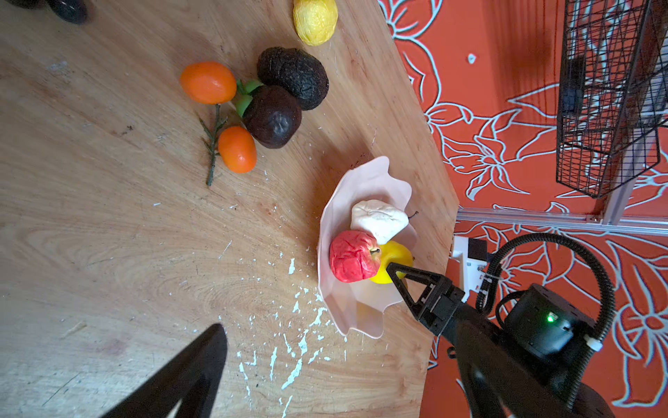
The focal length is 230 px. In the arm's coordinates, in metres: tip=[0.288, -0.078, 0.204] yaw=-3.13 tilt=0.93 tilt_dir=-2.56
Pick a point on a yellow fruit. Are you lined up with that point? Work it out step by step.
Yellow fruit: pixel (395, 255)
Going straight down, the gripper lands at: (182, 257)
Error right in the image ≈ 0.274 m
Error up in the image ≈ -0.036 m
Image right, in the arm's axes = (cos(yaw), sin(yaw)) = (cos(-3.13), sin(-3.13)) = (-1.000, -0.012)
Image up, in the arm's axes = (-sin(yaw), cos(yaw)) = (0.012, -1.000)
Move = error right × image right + error up × image up = 0.274 × (-1.000, -0.012) + (-0.036) × (0.012, -1.000) = (-0.274, 0.033) m
New position = tip + move = (0.288, -0.078) + (-0.274, 0.033) = (0.014, -0.045) m
Distance to move = √((-0.274)² + 0.033²) = 0.276 m
Lined up (within 0.02 m)? 0.276 ≥ 0.02, so no
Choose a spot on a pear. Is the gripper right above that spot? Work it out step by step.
Pear: pixel (378, 220)
Going straight down, the gripper lands at: (182, 257)
Error right in the image ≈ 0.236 m
Error up in the image ≈ 0.019 m
Image right, in the arm's axes = (cos(yaw), sin(yaw)) = (cos(-3.13), sin(-3.13)) = (-1.000, -0.012)
Image up, in the arm's axes = (-sin(yaw), cos(yaw)) = (0.012, -1.000)
Move = error right × image right + error up × image up = 0.236 × (-1.000, -0.012) + 0.019 × (0.012, -1.000) = (-0.236, -0.022) m
New position = tip + move = (0.288, -0.078) + (-0.236, -0.022) = (0.052, -0.100) m
Distance to move = √((-0.236)² + (-0.022)²) = 0.237 m
Lined up (within 0.02 m)? 0.237 ≥ 0.02, so no
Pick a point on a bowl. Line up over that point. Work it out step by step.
Bowl: pixel (364, 182)
Going straight down, the gripper lands at: (182, 257)
Error right in the image ≈ 0.246 m
Error up in the image ≈ 0.074 m
Image right, in the arm's axes = (cos(yaw), sin(yaw)) = (cos(-3.13), sin(-3.13)) = (-1.000, -0.012)
Image up, in the arm's axes = (-sin(yaw), cos(yaw)) = (0.012, -1.000)
Move = error right × image right + error up × image up = 0.246 × (-1.000, -0.012) + 0.074 × (0.012, -1.000) = (-0.245, -0.077) m
New position = tip + move = (0.288, -0.078) + (-0.245, -0.077) = (0.043, -0.155) m
Distance to move = √((-0.245)² + (-0.077)²) = 0.257 m
Lined up before moving (within 0.02 m)? 0.257 ≥ 0.02, so no
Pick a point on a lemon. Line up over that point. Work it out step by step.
Lemon: pixel (315, 20)
Going straight down, the gripper lands at: (182, 257)
Error right in the image ≈ 0.126 m
Error up in the image ≈ 0.250 m
Image right, in the arm's axes = (cos(yaw), sin(yaw)) = (cos(-3.13), sin(-3.13)) = (-1.000, -0.012)
Image up, in the arm's axes = (-sin(yaw), cos(yaw)) = (0.012, -1.000)
Move = error right × image right + error up × image up = 0.126 × (-1.000, -0.012) + 0.250 × (0.012, -1.000) = (-0.123, -0.252) m
New position = tip + move = (0.288, -0.078) + (-0.123, -0.252) = (0.165, -0.330) m
Distance to move = √((-0.123)² + (-0.252)²) = 0.280 m
Lined up before moving (within 0.02 m)? 0.280 ≥ 0.02, so no
